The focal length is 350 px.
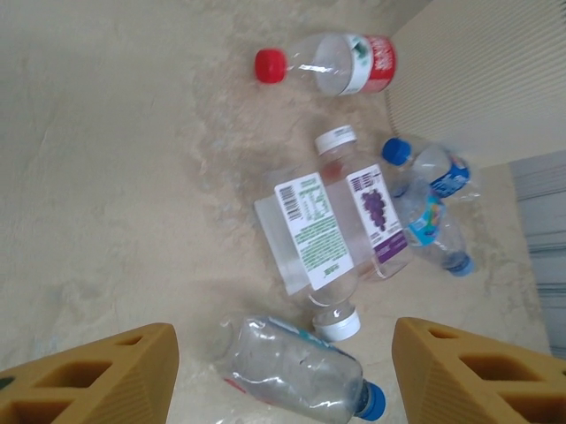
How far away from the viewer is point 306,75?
38.8cm

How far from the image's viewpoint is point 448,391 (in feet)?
0.212

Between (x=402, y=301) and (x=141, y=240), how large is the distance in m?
0.300

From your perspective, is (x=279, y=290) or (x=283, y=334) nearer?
(x=283, y=334)

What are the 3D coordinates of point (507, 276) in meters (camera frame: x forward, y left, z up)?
(0.556, -0.371, -0.108)

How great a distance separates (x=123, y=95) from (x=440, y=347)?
0.279m

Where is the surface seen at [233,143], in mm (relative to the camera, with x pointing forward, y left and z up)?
(318, 43, 61)

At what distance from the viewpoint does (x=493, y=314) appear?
0.510 m

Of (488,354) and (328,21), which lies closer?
(488,354)

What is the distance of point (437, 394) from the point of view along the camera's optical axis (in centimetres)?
6.9

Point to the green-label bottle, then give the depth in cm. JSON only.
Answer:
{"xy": [314, 234], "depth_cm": 29.7}

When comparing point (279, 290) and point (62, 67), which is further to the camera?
point (279, 290)

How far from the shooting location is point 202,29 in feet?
1.066

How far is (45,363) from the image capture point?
70mm

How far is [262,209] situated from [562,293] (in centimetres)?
64.7

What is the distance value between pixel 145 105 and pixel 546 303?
77.2 centimetres

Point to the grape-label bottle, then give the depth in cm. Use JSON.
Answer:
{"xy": [371, 212], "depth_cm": 34.3}

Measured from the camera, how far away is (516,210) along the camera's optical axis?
628mm

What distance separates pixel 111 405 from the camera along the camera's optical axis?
0.201ft
